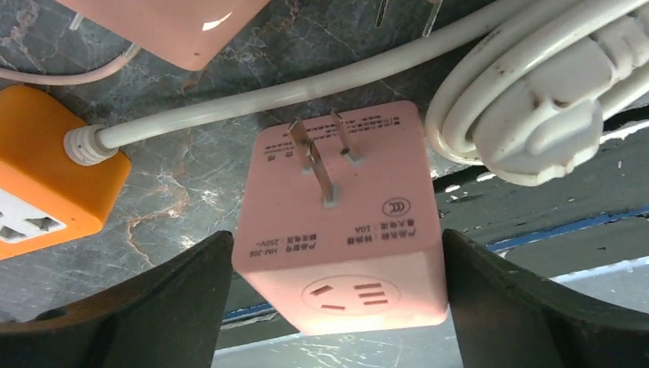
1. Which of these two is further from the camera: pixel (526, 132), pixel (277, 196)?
pixel (277, 196)
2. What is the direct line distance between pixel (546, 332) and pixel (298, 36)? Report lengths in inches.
approximately 3.9 inches
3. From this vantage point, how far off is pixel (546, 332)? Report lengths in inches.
approximately 2.8 inches
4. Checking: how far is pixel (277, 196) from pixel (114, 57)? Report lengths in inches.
approximately 2.7 inches
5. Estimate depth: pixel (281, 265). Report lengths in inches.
approximately 4.2 inches
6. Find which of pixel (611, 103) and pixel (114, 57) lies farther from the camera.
pixel (114, 57)
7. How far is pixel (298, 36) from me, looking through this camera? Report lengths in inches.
approximately 4.6 inches
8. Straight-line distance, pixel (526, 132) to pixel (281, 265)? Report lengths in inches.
approximately 2.9 inches
